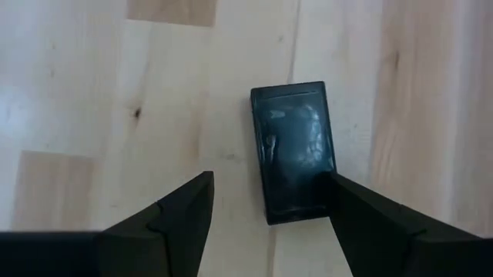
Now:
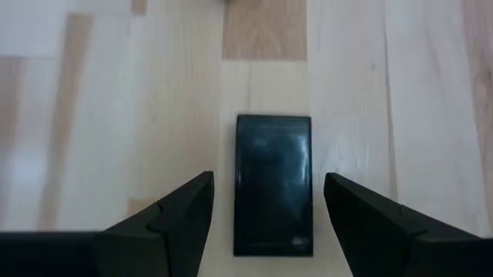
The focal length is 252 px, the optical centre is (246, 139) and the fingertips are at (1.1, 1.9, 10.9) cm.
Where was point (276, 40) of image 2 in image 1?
[184, 2]
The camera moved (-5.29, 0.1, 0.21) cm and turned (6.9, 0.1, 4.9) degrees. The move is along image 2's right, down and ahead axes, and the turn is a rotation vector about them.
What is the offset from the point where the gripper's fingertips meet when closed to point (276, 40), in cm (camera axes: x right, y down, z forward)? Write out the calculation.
Same point in image 1: (184, 2)
Lens distortion: small
Corrected for the turn = (184, 2) rotated by (-6.9, -0.1, -4.9) degrees = (177, 44)
Disparity in x = 177 - 276 = -99 px
Pixels from centre = 177 - 246 = -69 px
Depth = (focal length * move right - pixels from centre * move ahead) / disparity = (252 * (-5.29) - (-69) * 0.21) / (-99) = (-1333.08 - (-14.49)) / (-99) = -1318.59 / (-99) = 13.3 cm
Right of the camera = (x - centre x) * depth / focal length = (276 - 246) * 13.3 / 252 = 1.6 cm
Down from the camera = (y - centre y) * depth / focal length = (40 - 139) * 13.3 / 252 = -5.2 cm
Offset = (right, down, depth) - fingertips = (1.6, -5.2, 13.3) - (1.1, 1.9, 10.9) = (0.5, -7.1, 2.4) cm
Between the fingers? no
